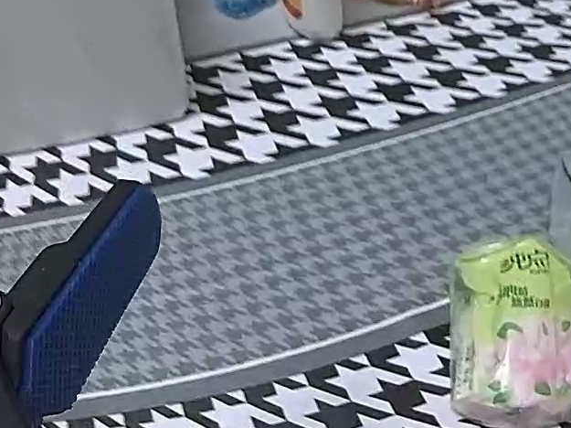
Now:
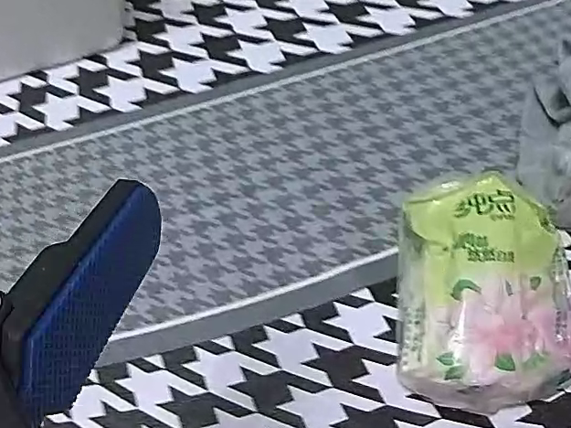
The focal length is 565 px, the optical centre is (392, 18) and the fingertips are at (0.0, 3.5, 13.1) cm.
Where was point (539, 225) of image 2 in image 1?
[569, 278]
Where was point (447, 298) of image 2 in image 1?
[494, 338]
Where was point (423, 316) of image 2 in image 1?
[473, 353]
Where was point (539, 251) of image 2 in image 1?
[569, 300]
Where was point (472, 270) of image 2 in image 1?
[515, 314]
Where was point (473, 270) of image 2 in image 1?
[516, 314]
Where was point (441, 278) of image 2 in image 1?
[488, 322]
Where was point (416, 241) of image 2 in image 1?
[466, 293]
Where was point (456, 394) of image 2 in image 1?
[502, 415]
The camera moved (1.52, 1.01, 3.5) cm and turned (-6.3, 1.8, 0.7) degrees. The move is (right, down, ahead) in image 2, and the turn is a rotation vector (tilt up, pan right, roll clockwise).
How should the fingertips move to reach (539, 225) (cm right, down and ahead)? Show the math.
Match in image 1: (569, 278)
Lens distortion: too large to triangulate
Depth ≈ 16.9 cm
Right of the camera ≈ 4.7 cm
Down from the camera ≈ 6.6 cm
From the fingertips = (right, down, depth) - fingertips = (4.7, 6.6, 16.9) - (0.0, 3.5, 13.1) = (4.7, 3.1, 3.8) cm
Between the fingers? no
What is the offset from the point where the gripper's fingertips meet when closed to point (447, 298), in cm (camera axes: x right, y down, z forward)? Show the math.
Match in image 1: (494, 338)
Lens distortion: too large to triangulate
Depth ≈ 14.6 cm
Right of the camera ≈ 1.6 cm
Down from the camera ≈ 7.9 cm
From the fingertips = (right, down, depth) - fingertips = (1.6, 7.9, 14.6) - (0.0, 3.5, 13.1) = (1.6, 4.4, 1.5) cm
Between the fingers? no
